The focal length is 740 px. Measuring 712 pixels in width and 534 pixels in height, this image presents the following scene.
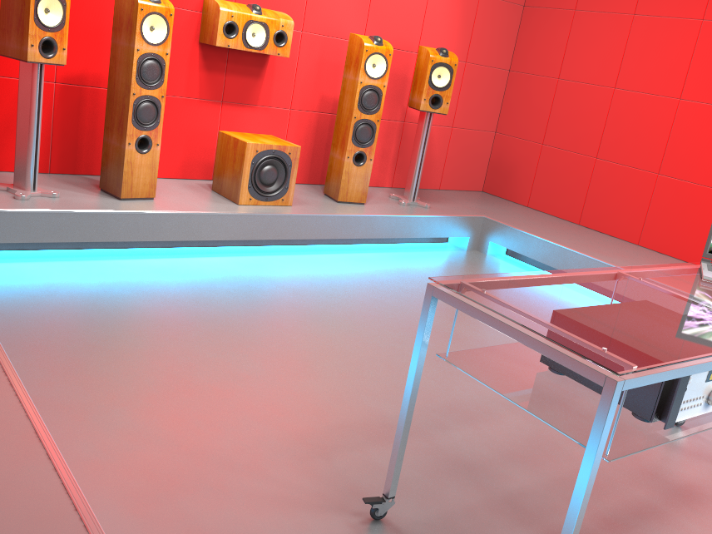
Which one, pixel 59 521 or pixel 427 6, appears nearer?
pixel 59 521

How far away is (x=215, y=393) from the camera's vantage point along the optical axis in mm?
2509

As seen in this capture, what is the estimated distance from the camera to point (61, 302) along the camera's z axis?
303 centimetres

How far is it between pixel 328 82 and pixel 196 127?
0.99 meters

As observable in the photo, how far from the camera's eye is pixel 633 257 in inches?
184

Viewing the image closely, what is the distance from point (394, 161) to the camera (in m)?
5.54

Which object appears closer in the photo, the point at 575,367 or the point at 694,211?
the point at 575,367

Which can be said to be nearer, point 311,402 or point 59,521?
point 59,521

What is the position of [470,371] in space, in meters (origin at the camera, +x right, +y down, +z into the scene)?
(0.28, 0.26, 1.84)

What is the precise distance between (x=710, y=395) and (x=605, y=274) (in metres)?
0.50

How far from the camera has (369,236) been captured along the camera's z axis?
4577 mm

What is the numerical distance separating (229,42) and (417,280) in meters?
1.74

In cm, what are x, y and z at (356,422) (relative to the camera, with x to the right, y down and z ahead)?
(0, 52, 249)

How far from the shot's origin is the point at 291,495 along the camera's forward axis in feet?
6.66

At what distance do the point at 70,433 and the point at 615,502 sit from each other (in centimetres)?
165

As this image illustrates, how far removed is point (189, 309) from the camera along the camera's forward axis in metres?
3.19

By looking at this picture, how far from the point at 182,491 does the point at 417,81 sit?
141 inches

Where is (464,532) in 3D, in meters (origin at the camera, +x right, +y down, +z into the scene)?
(0.29, 0.72, 2.01)

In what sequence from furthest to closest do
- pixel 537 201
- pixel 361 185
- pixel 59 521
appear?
pixel 537 201, pixel 361 185, pixel 59 521

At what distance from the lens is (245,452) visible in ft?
7.21

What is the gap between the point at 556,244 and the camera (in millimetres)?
4670

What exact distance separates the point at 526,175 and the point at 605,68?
100 cm

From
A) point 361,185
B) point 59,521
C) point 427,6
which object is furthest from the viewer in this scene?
point 427,6
